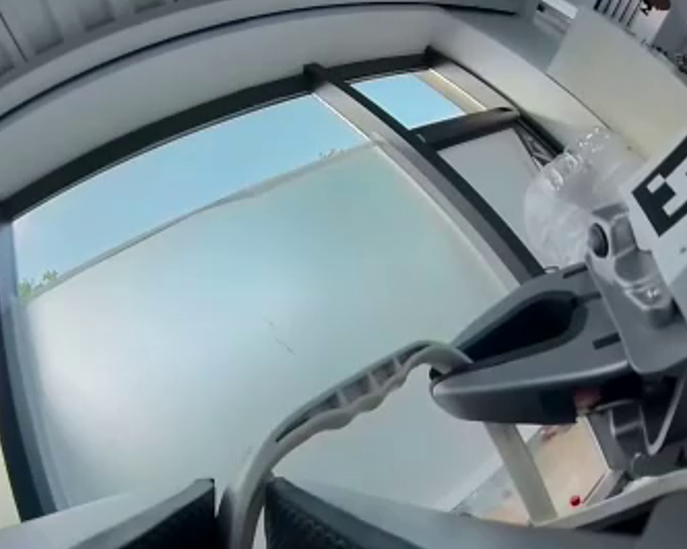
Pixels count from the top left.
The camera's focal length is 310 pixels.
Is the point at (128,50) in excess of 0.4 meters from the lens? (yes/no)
Yes

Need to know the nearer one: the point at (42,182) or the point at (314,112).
The point at (42,182)

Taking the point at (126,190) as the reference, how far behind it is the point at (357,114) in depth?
Approx. 0.35 meters

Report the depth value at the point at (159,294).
Approx. 0.84 meters

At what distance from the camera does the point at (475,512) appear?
Approx. 0.75 meters

